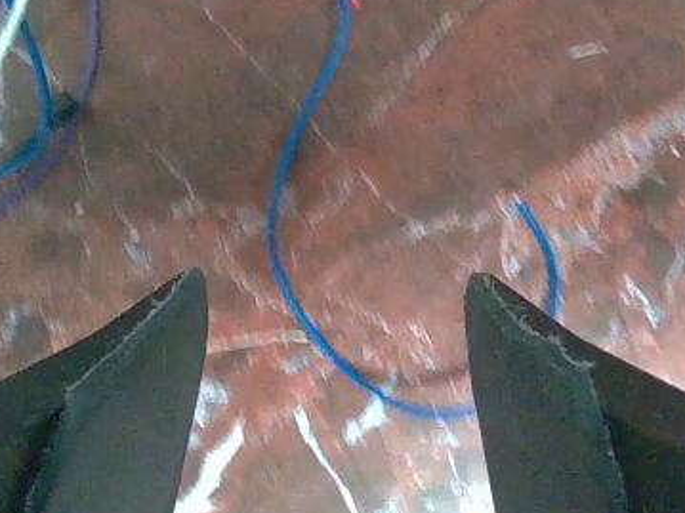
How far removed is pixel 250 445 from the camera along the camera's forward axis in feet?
0.66

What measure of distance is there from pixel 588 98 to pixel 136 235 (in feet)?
0.40

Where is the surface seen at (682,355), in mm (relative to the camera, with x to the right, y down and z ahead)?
(90, 26, 201)

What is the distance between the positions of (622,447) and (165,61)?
0.503ft

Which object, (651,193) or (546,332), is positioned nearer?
(546,332)

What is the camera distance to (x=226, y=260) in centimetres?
19.5

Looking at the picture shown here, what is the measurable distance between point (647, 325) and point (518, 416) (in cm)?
10.6

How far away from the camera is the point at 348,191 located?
0.19 m

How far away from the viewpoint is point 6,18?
7.31 inches

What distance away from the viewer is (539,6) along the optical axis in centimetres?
18.9

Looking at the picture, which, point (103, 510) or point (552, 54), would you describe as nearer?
point (103, 510)

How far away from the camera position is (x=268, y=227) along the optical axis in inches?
7.64

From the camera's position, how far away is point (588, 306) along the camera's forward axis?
19.9cm

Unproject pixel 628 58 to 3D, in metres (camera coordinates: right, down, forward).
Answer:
(0.075, -0.052, 0.191)

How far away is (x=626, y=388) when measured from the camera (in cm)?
9.0

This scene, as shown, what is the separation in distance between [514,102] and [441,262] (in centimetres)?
4.6

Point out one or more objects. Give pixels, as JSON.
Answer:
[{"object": "blue strand", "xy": [275, 229]}]

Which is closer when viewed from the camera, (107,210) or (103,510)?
(103,510)
